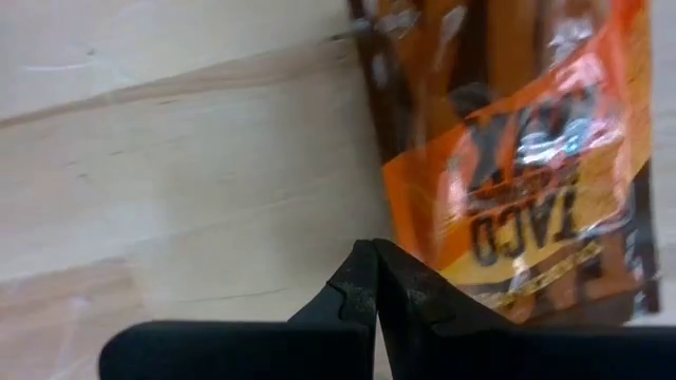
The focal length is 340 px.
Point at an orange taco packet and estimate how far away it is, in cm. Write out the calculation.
Location: (529, 158)
Opposite edges: (384, 166), (650, 156)
Apparent span = √((650 - 384)² + (166 - 156)²) = 266 px
Actual span ≈ 7.4 cm
Depth = focal length · actual span / apparent span = 340 · 7.4 / 266 = 9.5 cm
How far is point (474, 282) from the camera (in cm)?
9.7
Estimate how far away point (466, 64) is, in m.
0.086
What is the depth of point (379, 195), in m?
0.095
